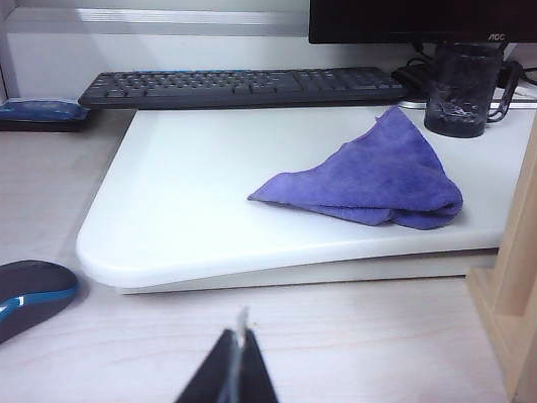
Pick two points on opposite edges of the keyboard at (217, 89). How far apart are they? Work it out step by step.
Real size ≈ 43.4 cm
Opposite edges: (83, 92), (403, 85)
Apparent size = √((403 − 83)² + (92 − 85)²) = 320 px
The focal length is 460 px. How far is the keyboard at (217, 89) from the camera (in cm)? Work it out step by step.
Distance from the camera = focal length × real size ÷ apparent size = 460 × 43.4 ÷ 320 = 62.4 cm
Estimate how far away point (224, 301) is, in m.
0.362
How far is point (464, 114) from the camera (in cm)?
53.2
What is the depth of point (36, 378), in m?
0.293
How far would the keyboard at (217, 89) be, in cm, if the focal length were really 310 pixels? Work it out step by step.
Distance from the camera = focal length × real size ÷ apparent size = 310 × 43.4 ÷ 320 = 42.0 cm
